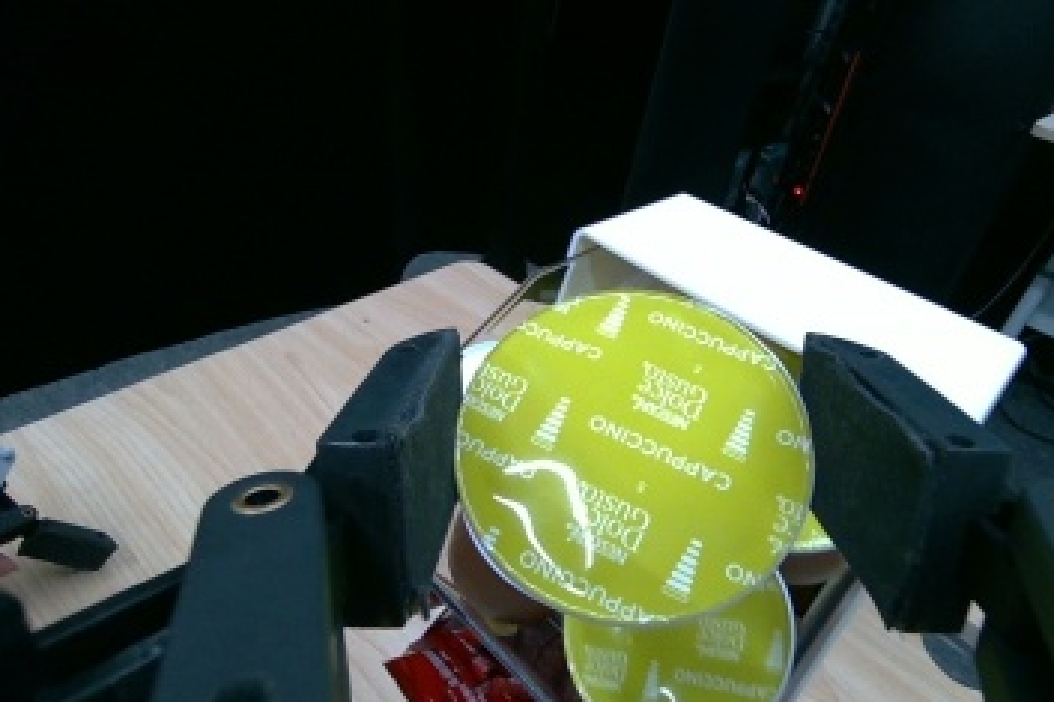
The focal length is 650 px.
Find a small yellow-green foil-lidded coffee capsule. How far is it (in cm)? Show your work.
Pixel: (706, 664)
Edge pixels: (577, 684), (791, 642)
Apparent size = sqrt((791 - 577)**2 + (684 - 642)**2) = 218 px
Actual size ~ 4.9 cm
Depth = focal length * actual size / apparent size = 650 * 4.9 / 218 = 14.6 cm
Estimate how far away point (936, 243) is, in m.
1.457
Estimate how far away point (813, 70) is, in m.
1.743
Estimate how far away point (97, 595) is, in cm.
35.8
